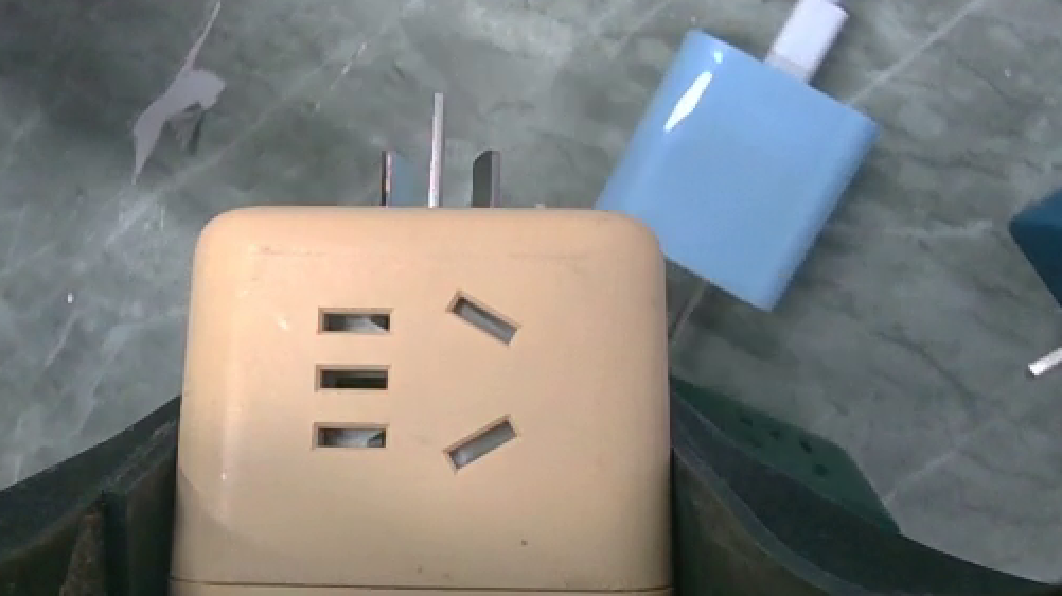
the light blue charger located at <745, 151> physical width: 4cm
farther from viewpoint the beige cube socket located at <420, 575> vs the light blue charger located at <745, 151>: the light blue charger
